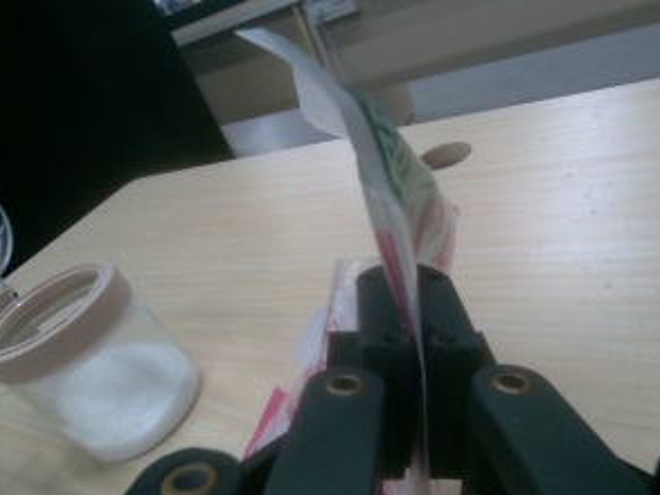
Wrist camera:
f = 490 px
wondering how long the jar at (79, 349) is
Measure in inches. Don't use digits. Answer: four inches
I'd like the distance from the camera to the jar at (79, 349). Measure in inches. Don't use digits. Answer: nine inches
